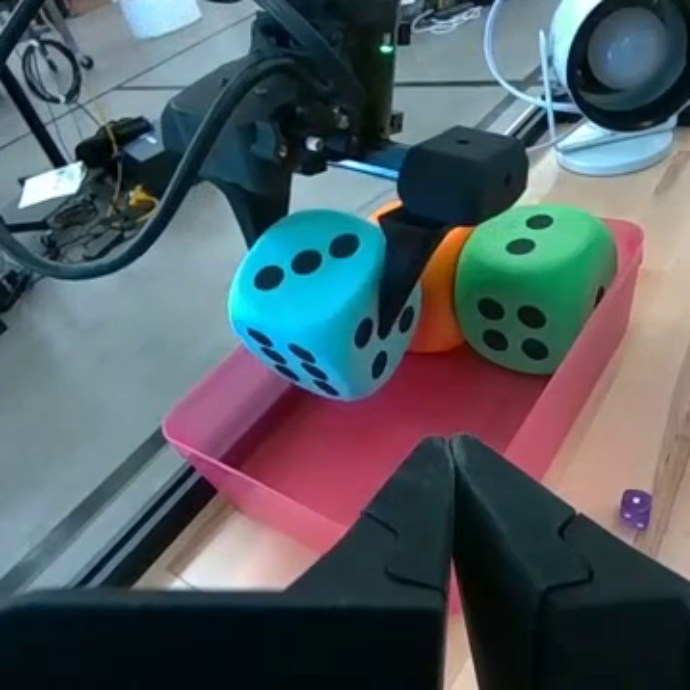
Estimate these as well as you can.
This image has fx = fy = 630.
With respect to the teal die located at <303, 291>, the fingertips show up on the right side of the frame.
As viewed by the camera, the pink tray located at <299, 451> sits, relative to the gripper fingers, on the left.
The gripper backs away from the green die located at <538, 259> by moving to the left.
